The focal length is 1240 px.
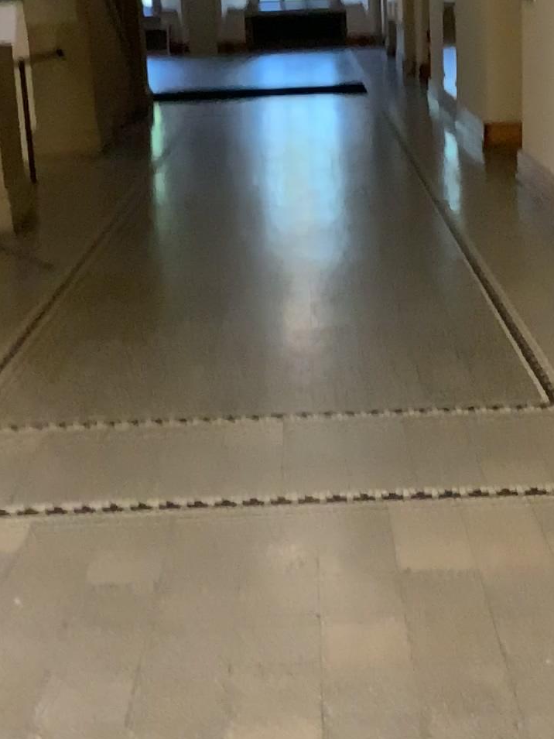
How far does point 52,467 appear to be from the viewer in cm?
394

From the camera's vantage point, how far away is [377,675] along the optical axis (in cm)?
272

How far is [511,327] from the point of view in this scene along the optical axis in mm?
4902

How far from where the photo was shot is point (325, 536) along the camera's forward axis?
11.1ft

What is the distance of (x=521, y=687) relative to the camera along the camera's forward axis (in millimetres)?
2651

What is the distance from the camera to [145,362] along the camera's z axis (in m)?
4.82

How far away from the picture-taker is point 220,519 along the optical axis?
11.5 ft

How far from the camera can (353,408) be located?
14.1 ft

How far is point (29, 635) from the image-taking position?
2957 mm
